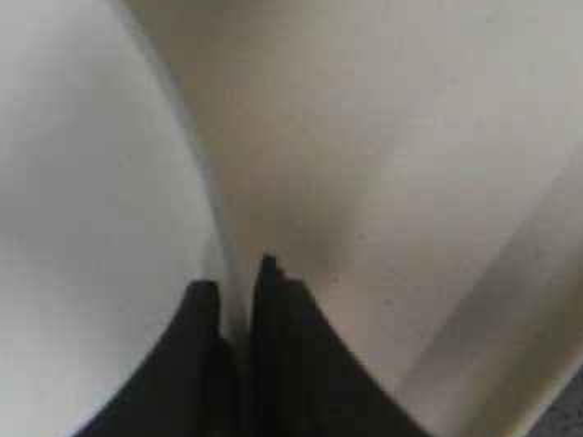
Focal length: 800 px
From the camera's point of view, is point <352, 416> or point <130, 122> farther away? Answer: point <130, 122>
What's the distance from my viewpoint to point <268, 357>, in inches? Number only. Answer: 4.0
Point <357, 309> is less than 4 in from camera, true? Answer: No
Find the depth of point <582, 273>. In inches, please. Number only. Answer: 5.9
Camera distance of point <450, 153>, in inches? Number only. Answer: 5.8
